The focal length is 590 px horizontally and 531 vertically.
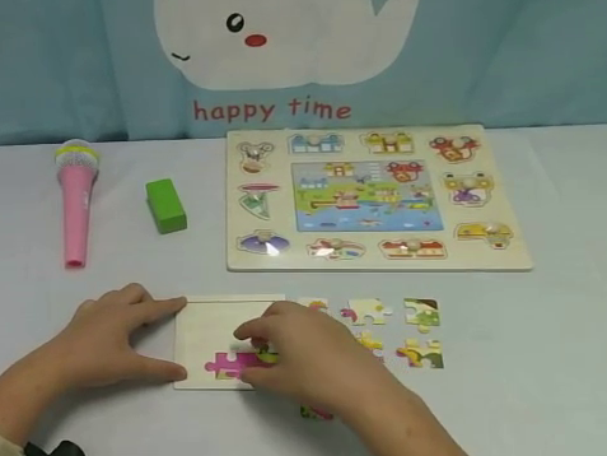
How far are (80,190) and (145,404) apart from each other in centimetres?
27.8

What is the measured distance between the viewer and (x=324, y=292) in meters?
0.614

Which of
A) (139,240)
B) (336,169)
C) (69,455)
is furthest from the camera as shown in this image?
(336,169)

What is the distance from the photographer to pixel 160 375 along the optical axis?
0.517 m

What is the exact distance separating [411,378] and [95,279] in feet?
1.074

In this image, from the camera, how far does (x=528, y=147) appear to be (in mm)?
775

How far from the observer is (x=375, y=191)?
708 millimetres

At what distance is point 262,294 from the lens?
1.986 ft

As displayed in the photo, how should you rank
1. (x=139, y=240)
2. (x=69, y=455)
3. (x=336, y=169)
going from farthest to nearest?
1. (x=336, y=169)
2. (x=139, y=240)
3. (x=69, y=455)

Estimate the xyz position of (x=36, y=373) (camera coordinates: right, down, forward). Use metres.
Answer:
(-0.204, 0.125, 0.421)

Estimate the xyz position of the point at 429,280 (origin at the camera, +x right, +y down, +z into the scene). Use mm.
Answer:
(121, 59, 635)

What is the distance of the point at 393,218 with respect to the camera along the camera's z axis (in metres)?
0.683

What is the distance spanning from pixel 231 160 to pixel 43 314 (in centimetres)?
29.8

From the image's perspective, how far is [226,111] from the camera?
0.722 meters

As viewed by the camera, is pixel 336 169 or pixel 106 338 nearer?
pixel 106 338

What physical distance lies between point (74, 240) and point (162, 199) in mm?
109

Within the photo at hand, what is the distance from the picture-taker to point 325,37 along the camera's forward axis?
648 millimetres

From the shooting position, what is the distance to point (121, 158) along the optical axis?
2.277ft

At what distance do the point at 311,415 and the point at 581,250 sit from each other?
338mm

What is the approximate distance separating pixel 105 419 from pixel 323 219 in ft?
1.073

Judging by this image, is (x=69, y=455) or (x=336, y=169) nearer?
(x=69, y=455)

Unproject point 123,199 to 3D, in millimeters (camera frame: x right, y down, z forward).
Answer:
(-203, -38, 660)
